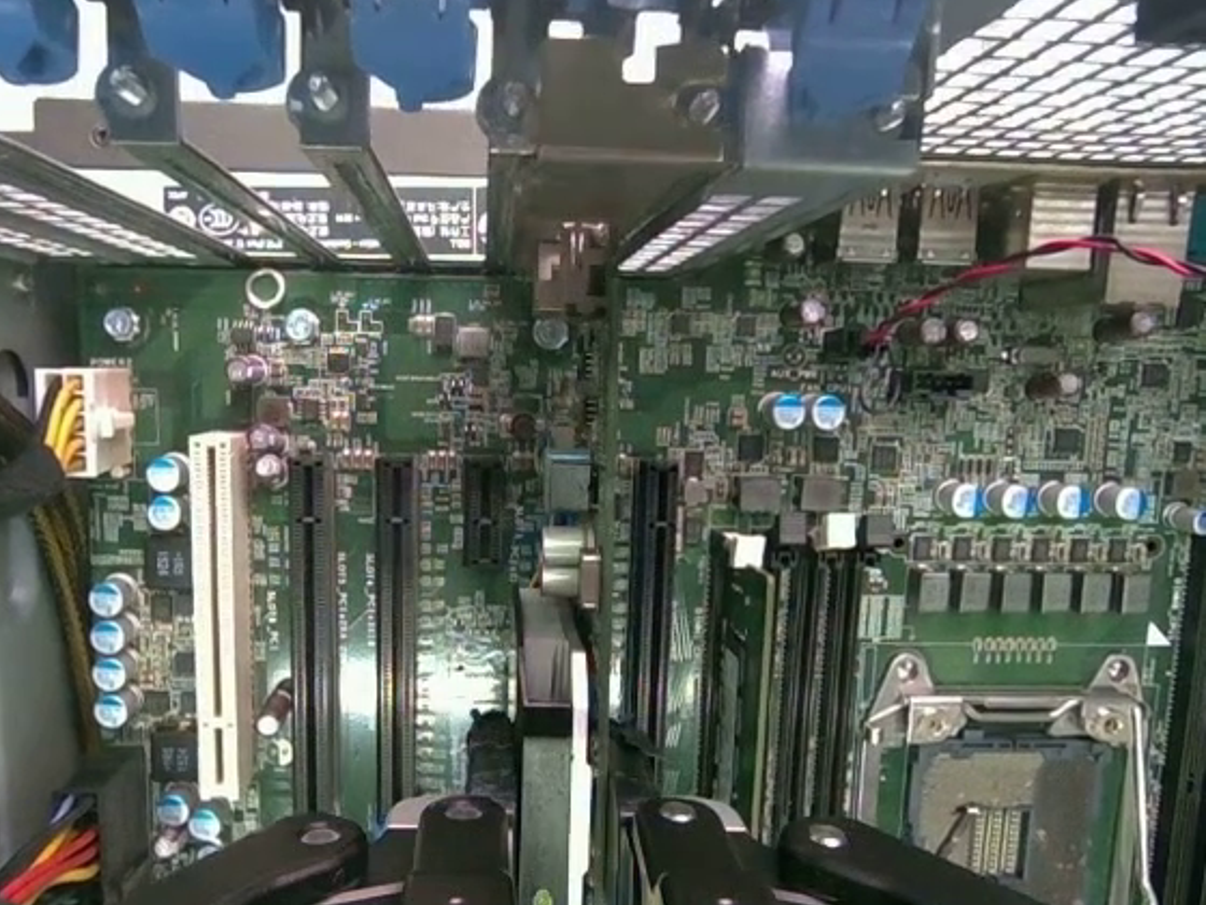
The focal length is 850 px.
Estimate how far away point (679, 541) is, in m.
0.208
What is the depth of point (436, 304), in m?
0.200
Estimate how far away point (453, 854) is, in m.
0.096
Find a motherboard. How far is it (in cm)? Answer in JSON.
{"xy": [873, 585], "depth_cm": 21.2}
